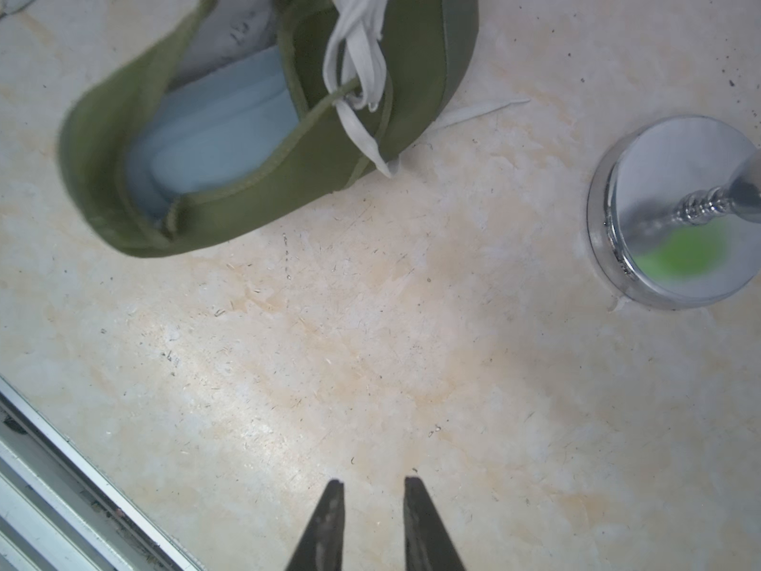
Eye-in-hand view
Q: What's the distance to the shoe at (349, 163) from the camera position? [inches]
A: Its depth is about 7.9 in.
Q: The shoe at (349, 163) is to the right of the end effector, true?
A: Nope.
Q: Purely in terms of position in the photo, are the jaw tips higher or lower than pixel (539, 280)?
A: The jaw tips are lower in the photo.
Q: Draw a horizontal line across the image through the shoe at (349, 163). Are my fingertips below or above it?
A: In the image, the fingertips are below the shoe at (349, 163).
